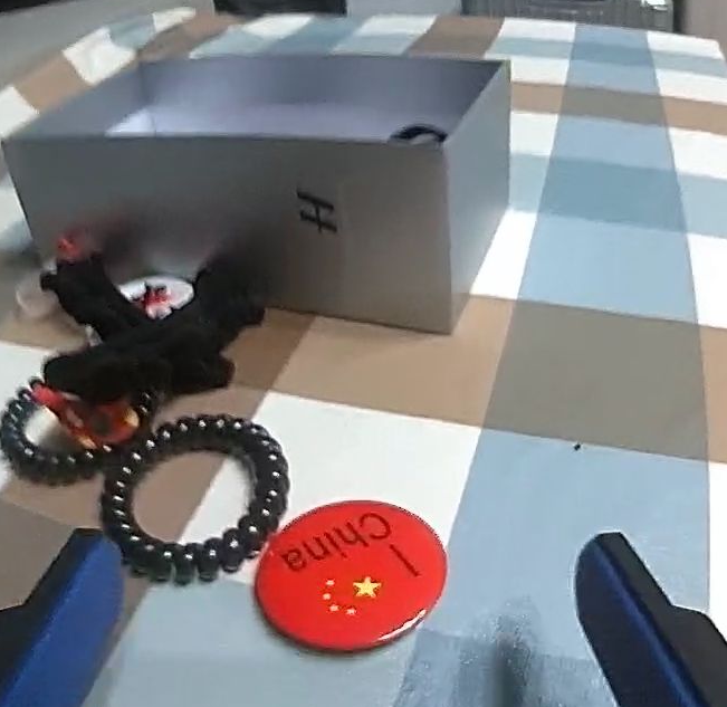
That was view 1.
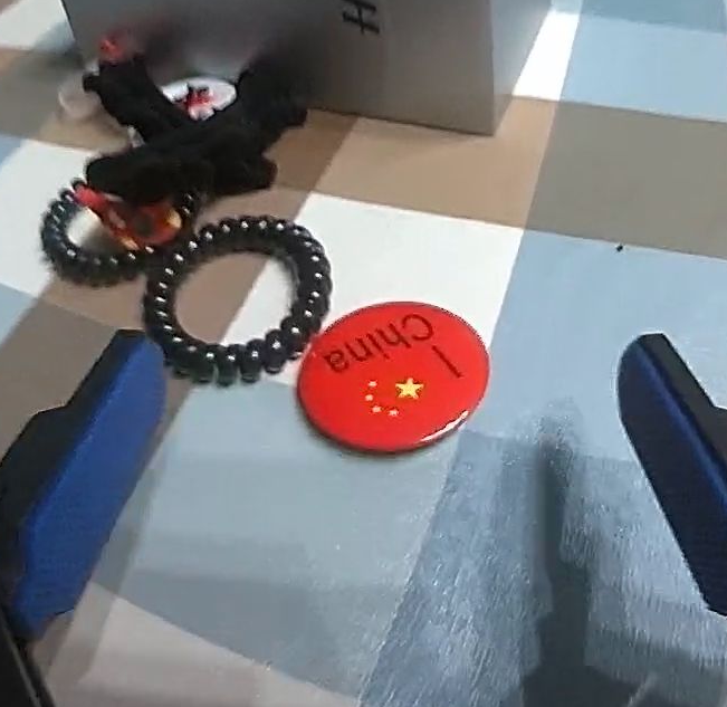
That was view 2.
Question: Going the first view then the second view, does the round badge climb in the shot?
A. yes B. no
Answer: A

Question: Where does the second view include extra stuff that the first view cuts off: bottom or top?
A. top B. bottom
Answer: B

